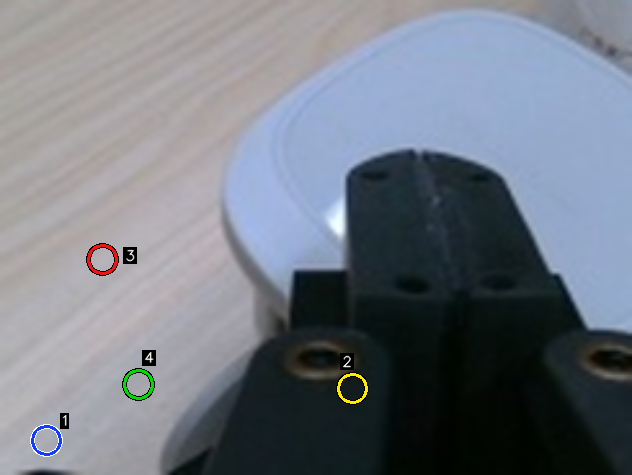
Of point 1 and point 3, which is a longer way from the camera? Point 3.
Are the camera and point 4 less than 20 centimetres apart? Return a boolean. False
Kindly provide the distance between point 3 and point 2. Roughly 21.1 centimetres.
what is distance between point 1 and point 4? Roughly 2.8 centimetres.
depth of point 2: Roughly 7.3 centimetres.
